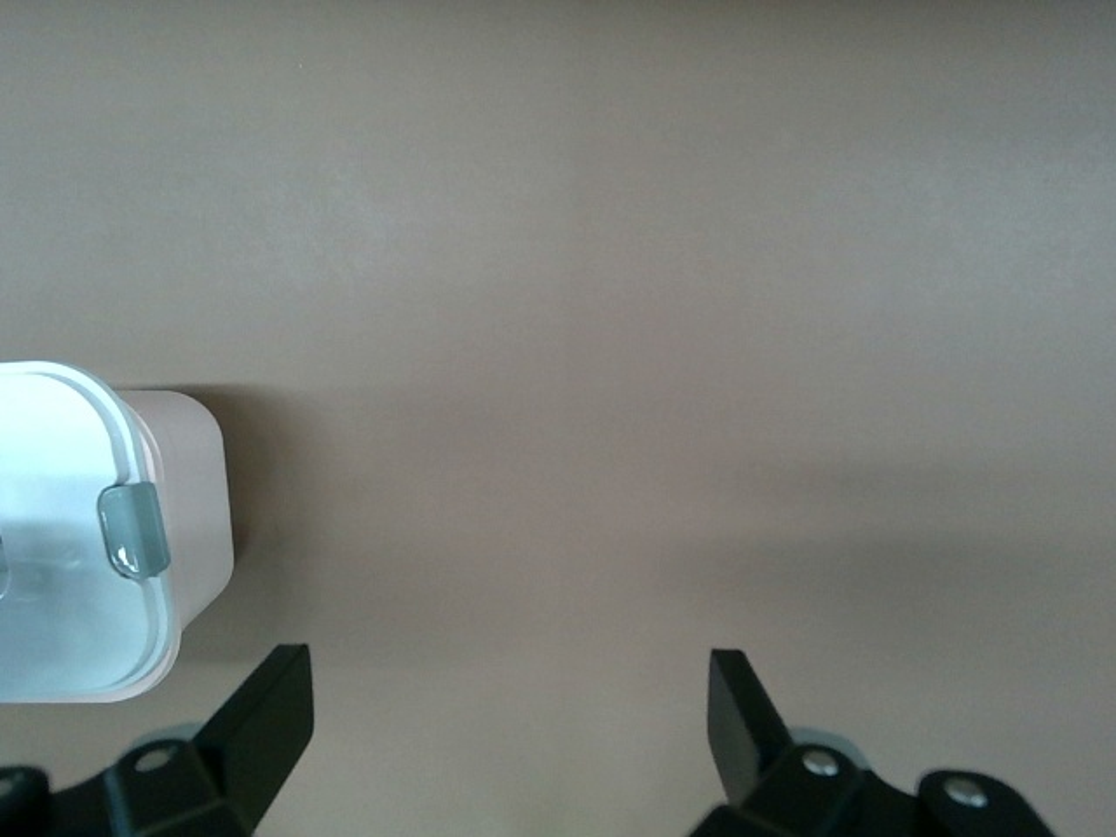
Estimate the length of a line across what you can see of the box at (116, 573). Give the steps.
True size: about 22.1 cm
Edges: (116, 393), (116, 700)
Size in the image = 700 - 393 = 307 px
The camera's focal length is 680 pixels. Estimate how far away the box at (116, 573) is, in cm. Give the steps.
Distance = focal length * true size / size in the image = 680 * 22.1 / 307 = 49.0 cm
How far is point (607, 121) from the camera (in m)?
0.55
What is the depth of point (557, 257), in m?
0.56
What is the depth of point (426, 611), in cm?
61.5
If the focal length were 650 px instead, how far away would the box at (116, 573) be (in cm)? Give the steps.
Distance = focal length * true size / size in the image = 650 * 22.1 / 307 = 46.8 cm
